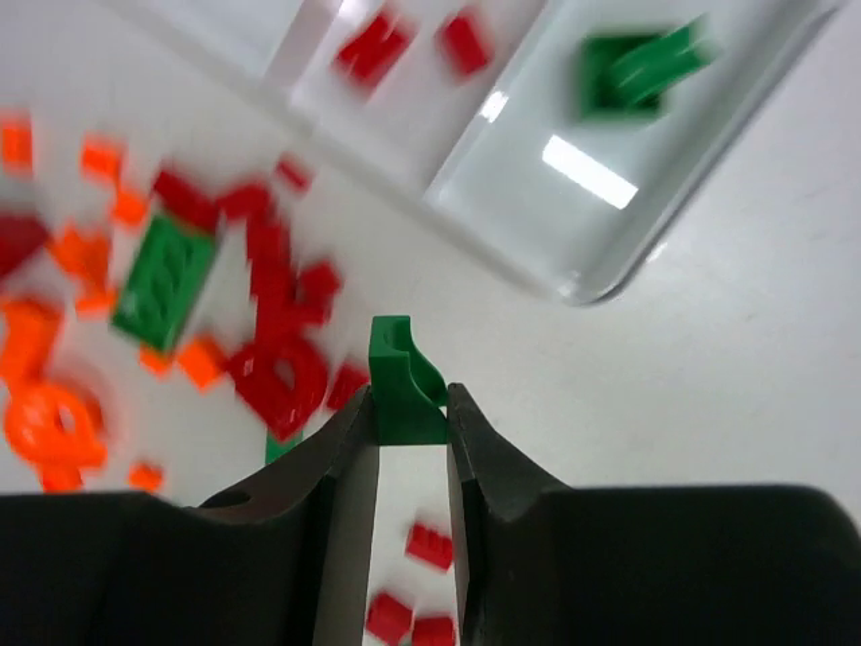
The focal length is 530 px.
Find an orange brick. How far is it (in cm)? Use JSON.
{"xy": [202, 357], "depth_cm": 25.0}
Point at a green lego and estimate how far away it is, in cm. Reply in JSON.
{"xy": [175, 256], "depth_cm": 24.7}
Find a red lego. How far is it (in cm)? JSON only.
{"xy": [428, 545], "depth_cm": 26.8}
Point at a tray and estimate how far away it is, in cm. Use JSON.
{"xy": [569, 201], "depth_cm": 23.2}
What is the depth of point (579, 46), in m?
0.216
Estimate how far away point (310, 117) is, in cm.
23.5
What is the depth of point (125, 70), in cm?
23.8
